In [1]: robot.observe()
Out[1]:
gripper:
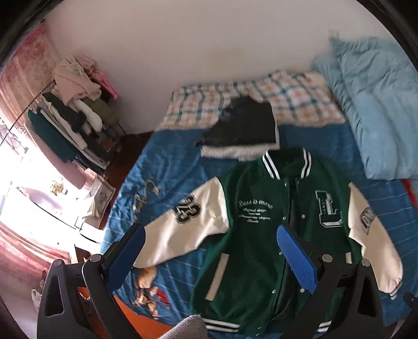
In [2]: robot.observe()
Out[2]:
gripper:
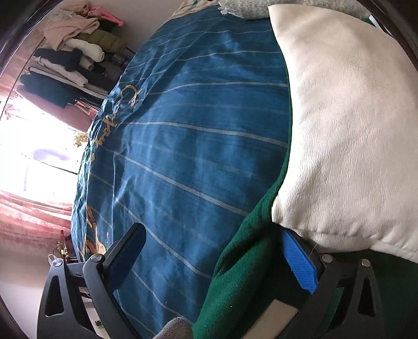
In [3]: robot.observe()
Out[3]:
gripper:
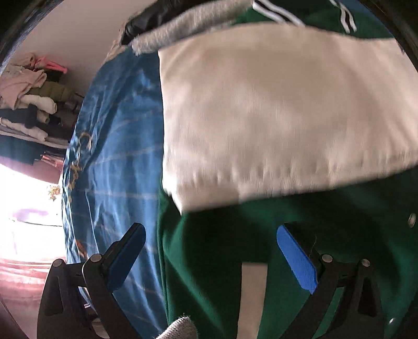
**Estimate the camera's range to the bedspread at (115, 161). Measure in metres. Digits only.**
0.244

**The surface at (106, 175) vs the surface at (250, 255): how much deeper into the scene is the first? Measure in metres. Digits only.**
0.139

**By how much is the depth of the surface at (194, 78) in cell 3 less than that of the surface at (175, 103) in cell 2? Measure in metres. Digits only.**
0.060

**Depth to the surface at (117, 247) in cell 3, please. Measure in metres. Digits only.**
0.073

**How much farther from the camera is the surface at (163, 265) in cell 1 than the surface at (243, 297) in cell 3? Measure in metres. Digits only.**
0.357

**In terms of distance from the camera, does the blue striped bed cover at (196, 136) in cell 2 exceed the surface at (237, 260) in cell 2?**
yes

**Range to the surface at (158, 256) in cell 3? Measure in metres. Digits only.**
0.165

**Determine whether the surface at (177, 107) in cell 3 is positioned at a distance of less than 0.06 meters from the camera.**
no

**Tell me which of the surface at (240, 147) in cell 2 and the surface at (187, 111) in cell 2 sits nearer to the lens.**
surface at (240, 147) in cell 2

